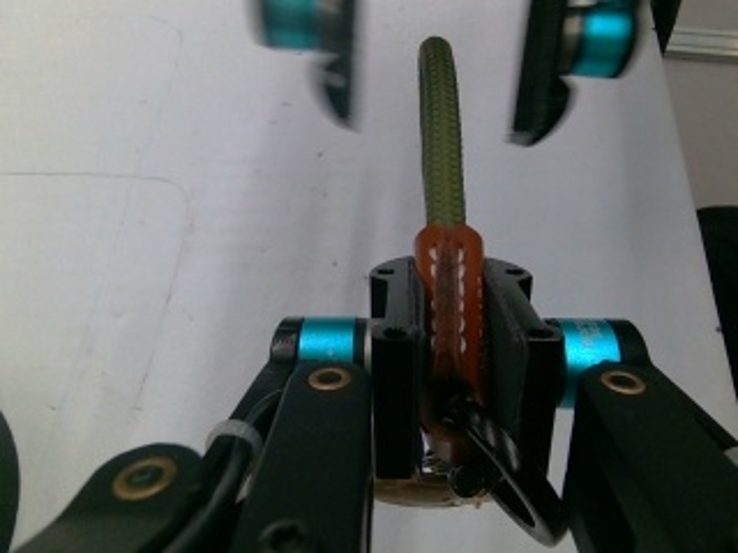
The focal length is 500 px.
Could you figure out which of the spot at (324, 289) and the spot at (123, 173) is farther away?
The spot at (123, 173)

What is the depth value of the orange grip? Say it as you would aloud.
Nine centimetres

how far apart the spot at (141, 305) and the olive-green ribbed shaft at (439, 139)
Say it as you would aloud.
Twenty centimetres

